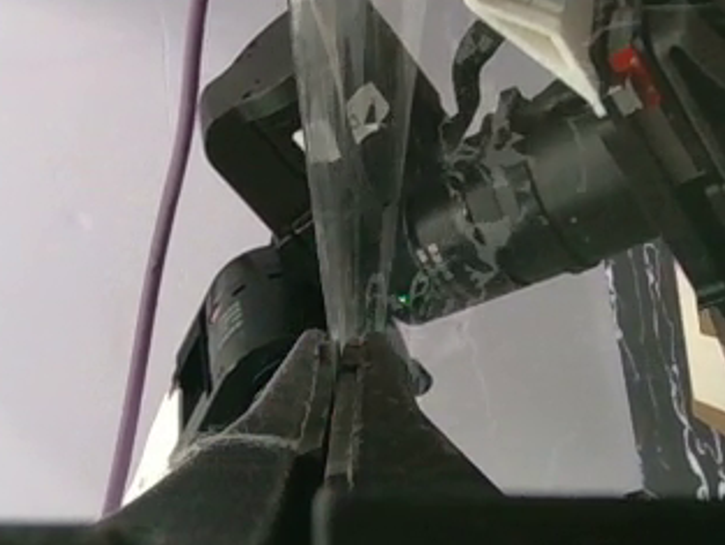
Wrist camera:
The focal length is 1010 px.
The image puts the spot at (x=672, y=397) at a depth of 75 cm.
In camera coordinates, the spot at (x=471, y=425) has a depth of 85 cm.
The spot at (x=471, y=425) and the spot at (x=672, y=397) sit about 18 cm from each other.
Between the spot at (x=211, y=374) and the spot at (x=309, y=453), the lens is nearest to the spot at (x=309, y=453).
